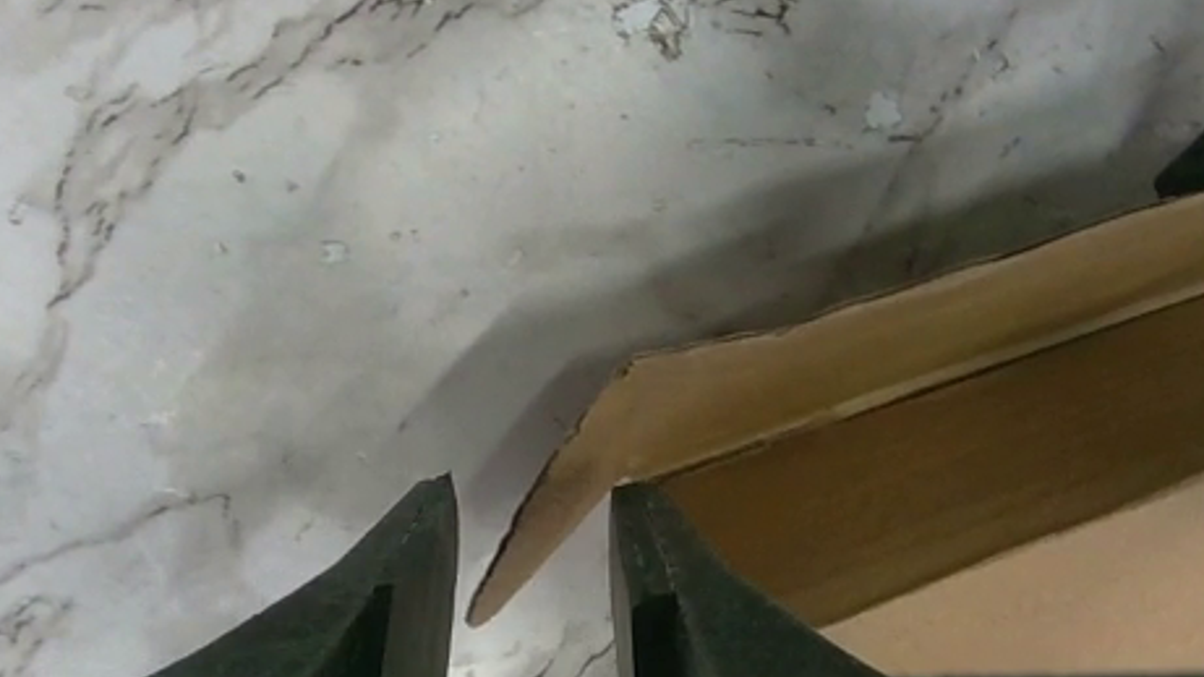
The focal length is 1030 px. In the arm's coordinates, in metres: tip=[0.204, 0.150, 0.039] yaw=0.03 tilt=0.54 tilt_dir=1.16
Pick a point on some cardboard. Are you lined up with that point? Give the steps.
Cardboard: pixel (693, 411)
Where the gripper would land: (494, 415)
Error right in the picture ≈ 0.028 m
Error up in the picture ≈ 0.006 m
Picture right, in the arm's axes = (cos(yaw), sin(yaw)) = (cos(0.03), sin(0.03)) = (1.000, 0.030)
Picture up, in the arm's axes = (-sin(yaw), cos(yaw)) = (-0.030, 1.000)
Move = error right × picture right + error up × picture up = 0.028 × (1.000, 0.030) + 0.006 × (-0.030, 1.000) = (0.028, 0.007) m
Target = tip + move = (0.204, 0.150) + (0.028, 0.007) = (0.232, 0.157) m
Distance to move = √(0.028² + 0.007²) = 0.029 m
Lined up (within 0.02 m)? 0.029 ≥ 0.02, so no
